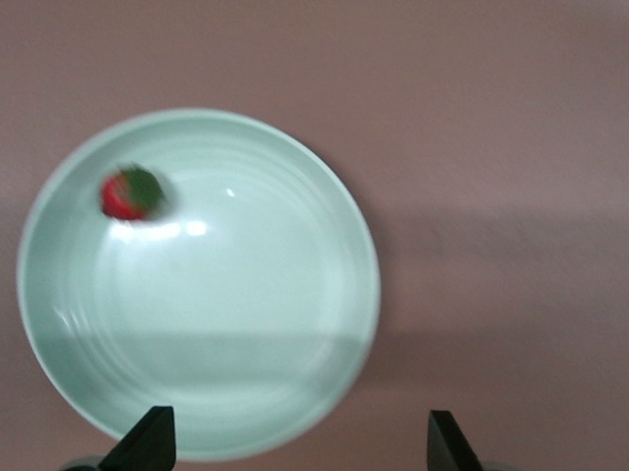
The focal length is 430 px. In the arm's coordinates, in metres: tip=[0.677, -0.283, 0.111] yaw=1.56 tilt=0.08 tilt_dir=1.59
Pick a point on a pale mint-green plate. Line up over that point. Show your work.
Pale mint-green plate: at (226, 310)
Where the gripper would land: (299, 357)
Gap right in the image ≈ -0.044 m
Gap up in the image ≈ 0.031 m
Image right, in the arm's axes = (cos(yaw), sin(yaw)) = (cos(1.56), sin(1.56)) = (0.011, 1.000)
Image up, in the arm's axes = (-sin(yaw), cos(yaw)) = (-1.000, 0.011)
Move = gap right × image right + gap up × image up = -0.044 × (0.011, 1.000) + 0.031 × (-1.000, 0.011) = (-0.031, -0.044) m
Target = tip + move = (0.677, -0.283) + (-0.031, -0.044) = (0.646, -0.327) m
Length of the move = √((-0.031)² + (-0.044)²) = 0.054 m
Lined up before the move (within 0.02 m)? 0.054 ≥ 0.02, so no
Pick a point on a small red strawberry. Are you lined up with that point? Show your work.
Small red strawberry: at (131, 193)
Where the gripper would land: (299, 357)
Gap right in the image ≈ -0.087 m
Gap up in the image ≈ 0.100 m
Image right, in the arm's axes = (cos(yaw), sin(yaw)) = (cos(1.56), sin(1.56)) = (0.011, 1.000)
Image up, in the arm's axes = (-sin(yaw), cos(yaw)) = (-1.000, 0.011)
Move = gap right × image right + gap up × image up = -0.087 × (0.011, 1.000) + 0.100 × (-1.000, 0.011) = (-0.101, -0.086) m
Target = tip + move = (0.677, -0.283) + (-0.101, -0.086) = (0.576, -0.369) m
Length of the move = √((-0.101)² + (-0.086)²) = 0.133 m
Lined up (within 0.02 m)? 0.133 ≥ 0.02, so no
